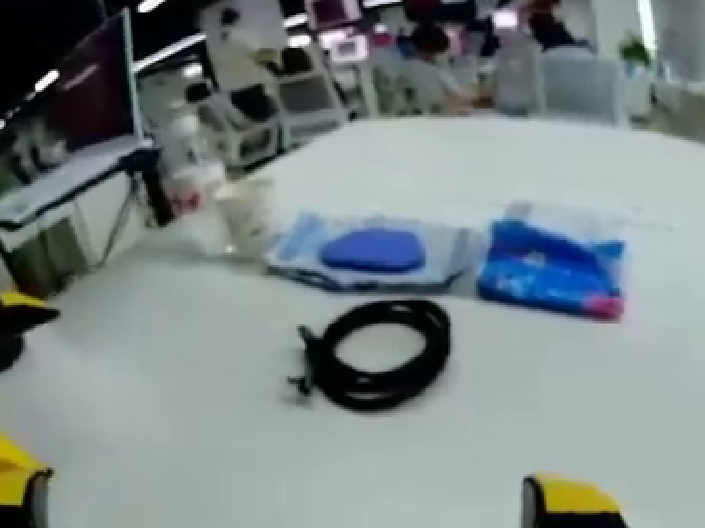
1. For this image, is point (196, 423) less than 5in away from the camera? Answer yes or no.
No
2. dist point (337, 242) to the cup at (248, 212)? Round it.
4in
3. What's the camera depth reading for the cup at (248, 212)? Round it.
17in
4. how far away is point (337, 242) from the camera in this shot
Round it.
17in
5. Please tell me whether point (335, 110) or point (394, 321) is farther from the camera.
Point (335, 110)
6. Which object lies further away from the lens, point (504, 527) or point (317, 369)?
Point (317, 369)
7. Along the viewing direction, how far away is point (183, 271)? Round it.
19in
